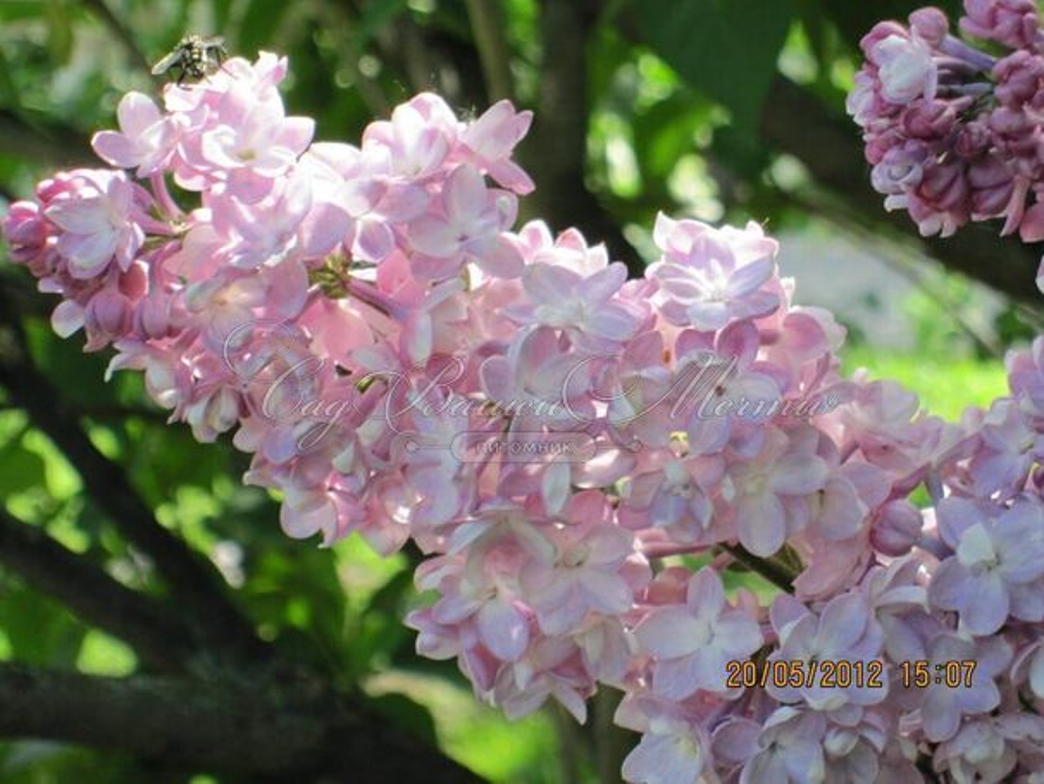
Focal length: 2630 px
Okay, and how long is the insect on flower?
1.2 centimeters
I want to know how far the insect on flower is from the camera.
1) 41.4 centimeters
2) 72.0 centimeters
1) 41.4 centimeters
